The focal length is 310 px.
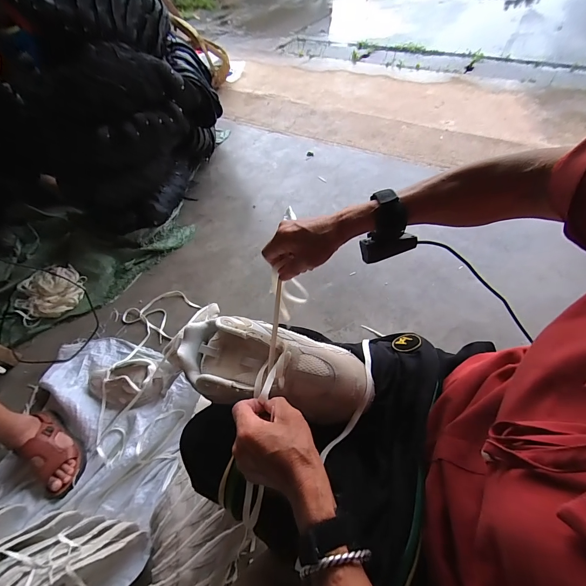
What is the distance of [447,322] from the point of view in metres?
1.038

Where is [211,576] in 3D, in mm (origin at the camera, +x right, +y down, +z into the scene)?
(-171, 608, 662)

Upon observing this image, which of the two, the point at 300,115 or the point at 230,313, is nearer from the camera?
the point at 230,313

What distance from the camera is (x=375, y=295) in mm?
1155

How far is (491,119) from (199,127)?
1.679 metres

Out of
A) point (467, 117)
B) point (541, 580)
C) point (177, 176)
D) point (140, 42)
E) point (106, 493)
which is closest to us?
point (541, 580)

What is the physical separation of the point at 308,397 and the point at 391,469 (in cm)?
12.9

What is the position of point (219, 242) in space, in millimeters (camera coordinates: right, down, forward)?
(-336, -234, 1484)

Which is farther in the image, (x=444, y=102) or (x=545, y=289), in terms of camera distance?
(x=444, y=102)

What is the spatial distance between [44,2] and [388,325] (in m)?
1.509

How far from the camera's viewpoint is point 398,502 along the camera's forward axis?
328 millimetres

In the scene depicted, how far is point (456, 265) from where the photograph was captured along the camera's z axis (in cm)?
114.7

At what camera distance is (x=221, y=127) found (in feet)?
6.828

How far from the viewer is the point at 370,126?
192.2 cm

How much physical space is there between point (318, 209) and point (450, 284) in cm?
73.4

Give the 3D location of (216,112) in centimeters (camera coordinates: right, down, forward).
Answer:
(-36.9, -89.0, 159.6)

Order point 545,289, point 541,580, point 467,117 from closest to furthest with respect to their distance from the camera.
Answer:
point 541,580 → point 545,289 → point 467,117

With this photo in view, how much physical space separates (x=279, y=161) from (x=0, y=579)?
1.859 metres

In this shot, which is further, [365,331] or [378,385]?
[365,331]

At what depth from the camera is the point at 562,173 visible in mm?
288

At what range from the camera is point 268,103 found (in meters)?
2.243

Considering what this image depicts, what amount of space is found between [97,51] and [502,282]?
5.407 feet

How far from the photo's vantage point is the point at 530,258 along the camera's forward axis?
1.058 m
